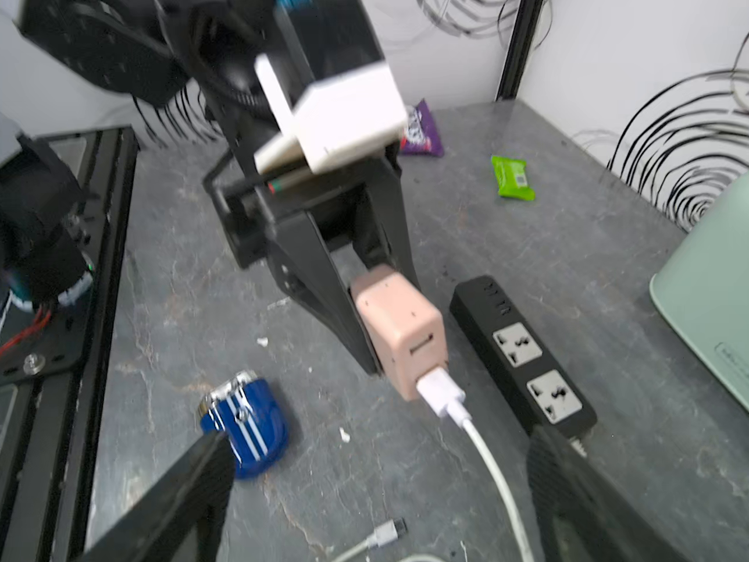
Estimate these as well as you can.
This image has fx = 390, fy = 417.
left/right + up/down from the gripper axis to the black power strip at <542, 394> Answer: right 13.4 cm / down 18.1 cm
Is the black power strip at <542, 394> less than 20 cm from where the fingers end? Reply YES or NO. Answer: NO
